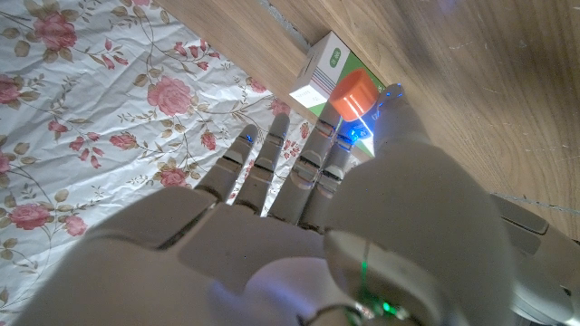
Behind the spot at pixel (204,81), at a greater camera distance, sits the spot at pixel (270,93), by 3.2 inches.
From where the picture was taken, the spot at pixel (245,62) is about 18.3 inches away.
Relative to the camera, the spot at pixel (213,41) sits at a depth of 17.3 inches.
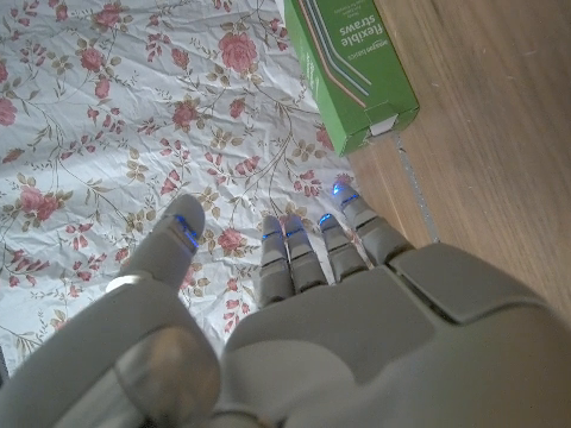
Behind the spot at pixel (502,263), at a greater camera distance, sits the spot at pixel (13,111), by 17.4 inches.
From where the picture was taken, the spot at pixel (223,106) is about 23.8 inches away.
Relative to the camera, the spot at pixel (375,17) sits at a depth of 9.9 inches.
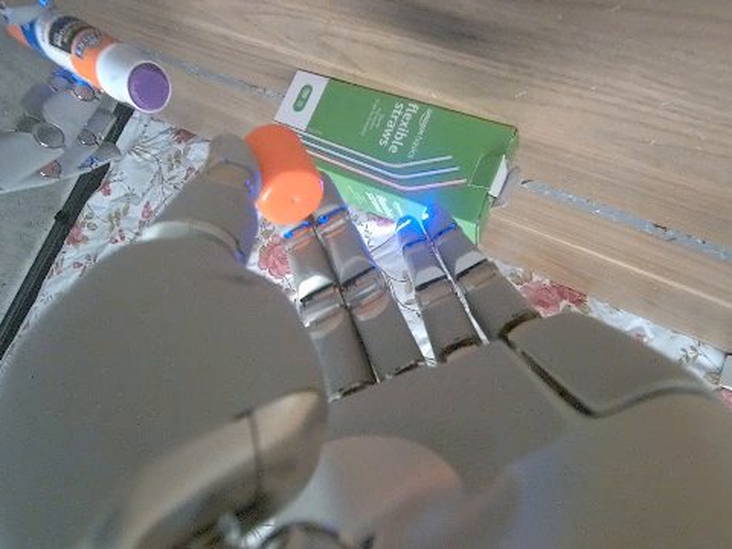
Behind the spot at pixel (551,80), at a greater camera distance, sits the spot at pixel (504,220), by 8.0 inches.
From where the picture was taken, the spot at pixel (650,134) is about 7.2 inches away.
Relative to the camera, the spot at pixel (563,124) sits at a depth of 8.3 inches.
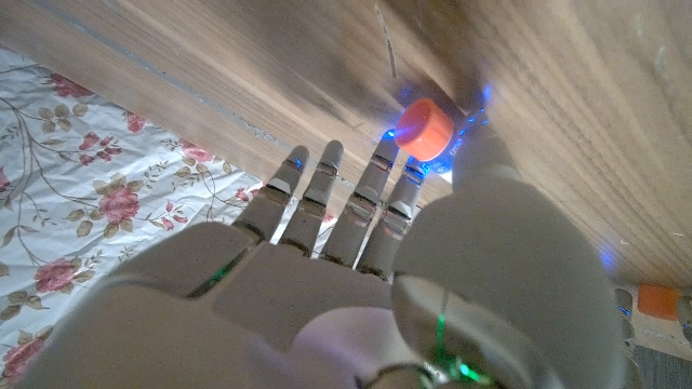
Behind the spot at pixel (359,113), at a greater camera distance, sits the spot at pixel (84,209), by 8.8 inches.
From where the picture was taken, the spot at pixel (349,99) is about 6.5 inches away.
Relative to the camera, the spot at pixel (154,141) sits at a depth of 17.4 inches.
